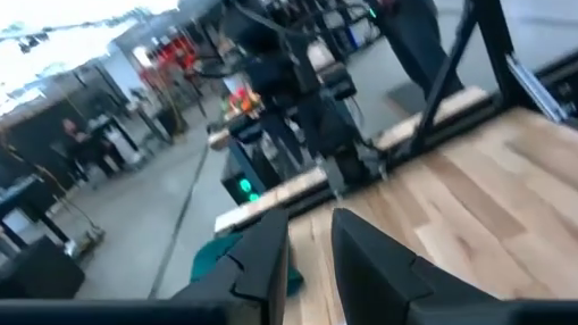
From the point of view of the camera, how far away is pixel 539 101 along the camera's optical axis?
713 mm

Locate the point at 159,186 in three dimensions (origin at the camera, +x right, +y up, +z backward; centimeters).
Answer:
(-162.1, -30.5, -455.9)

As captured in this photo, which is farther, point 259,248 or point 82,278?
point 82,278

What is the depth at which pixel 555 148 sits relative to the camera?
0.627 meters

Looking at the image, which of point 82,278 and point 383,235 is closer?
point 383,235

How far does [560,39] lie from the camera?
8.522 ft

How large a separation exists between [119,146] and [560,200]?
5.394 m

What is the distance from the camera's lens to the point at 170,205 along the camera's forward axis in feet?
12.664

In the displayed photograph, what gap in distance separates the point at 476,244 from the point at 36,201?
432.5cm

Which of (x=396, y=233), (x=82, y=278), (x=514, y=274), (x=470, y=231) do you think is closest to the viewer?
(x=514, y=274)

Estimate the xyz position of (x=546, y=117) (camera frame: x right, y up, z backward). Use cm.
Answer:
(49.4, 8.6, -70.9)

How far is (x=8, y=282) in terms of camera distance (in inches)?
106.42

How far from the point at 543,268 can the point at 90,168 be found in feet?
18.211

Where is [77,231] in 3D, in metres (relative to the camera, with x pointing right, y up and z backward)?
(-2.468, -0.802, -4.215)

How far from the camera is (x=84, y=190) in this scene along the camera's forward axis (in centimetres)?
512.4

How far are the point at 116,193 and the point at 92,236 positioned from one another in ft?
3.883

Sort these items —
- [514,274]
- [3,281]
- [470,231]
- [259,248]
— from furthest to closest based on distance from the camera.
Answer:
[3,281], [470,231], [514,274], [259,248]

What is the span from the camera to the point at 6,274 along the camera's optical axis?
9.022 feet

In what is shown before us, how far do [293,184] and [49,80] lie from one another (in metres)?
4.909

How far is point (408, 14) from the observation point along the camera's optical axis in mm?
1910

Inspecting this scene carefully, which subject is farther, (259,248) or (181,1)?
(181,1)

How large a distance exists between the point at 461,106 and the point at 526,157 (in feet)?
0.850

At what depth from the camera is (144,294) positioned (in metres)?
2.617
